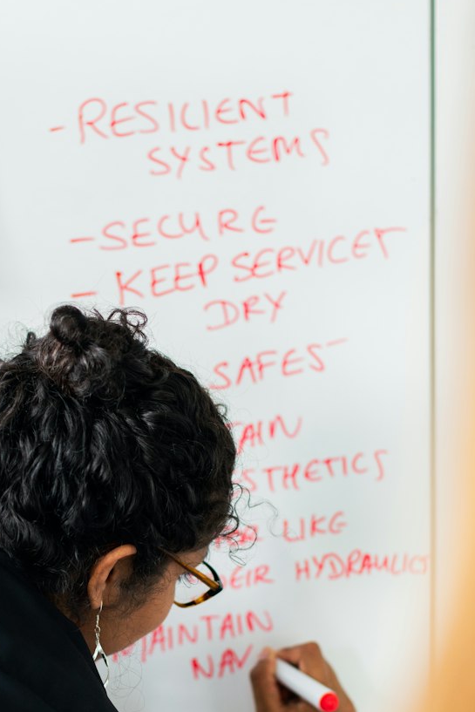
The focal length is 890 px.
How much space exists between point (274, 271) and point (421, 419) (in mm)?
220

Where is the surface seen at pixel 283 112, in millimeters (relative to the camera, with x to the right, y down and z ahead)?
(45, -239, 936)

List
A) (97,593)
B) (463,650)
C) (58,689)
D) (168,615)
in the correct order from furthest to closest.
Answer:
(168,615)
(97,593)
(58,689)
(463,650)

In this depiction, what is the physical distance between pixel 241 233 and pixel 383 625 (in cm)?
44

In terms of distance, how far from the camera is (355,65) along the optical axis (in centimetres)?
95

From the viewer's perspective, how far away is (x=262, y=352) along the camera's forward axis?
93 centimetres

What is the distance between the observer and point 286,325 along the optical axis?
0.93 metres

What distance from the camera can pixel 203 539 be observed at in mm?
732

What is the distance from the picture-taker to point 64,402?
671mm

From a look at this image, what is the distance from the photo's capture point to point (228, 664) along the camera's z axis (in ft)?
2.98

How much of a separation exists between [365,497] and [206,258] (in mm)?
298

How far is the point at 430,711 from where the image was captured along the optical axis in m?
0.28

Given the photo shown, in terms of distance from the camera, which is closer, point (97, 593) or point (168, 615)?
point (97, 593)

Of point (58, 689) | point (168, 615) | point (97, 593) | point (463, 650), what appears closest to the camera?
point (463, 650)

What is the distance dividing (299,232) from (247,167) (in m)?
0.08

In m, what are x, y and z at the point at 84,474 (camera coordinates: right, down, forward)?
(-0.11, 0.09, 0.65)

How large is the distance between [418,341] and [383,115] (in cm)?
23

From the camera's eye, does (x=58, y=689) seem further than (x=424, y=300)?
No

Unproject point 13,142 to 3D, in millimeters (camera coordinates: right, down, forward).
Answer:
(-219, -207, 897)

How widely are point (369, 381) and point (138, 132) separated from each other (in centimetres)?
34

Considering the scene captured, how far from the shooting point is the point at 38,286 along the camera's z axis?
90 cm

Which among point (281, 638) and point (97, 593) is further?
point (281, 638)

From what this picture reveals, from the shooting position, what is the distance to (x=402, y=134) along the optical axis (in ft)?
3.14
